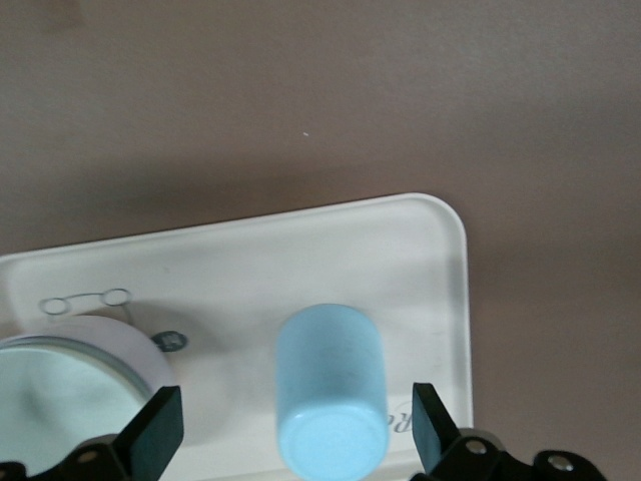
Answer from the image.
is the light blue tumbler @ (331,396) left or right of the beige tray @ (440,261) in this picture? Left.
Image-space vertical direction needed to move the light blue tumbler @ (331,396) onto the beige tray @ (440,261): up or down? Up.
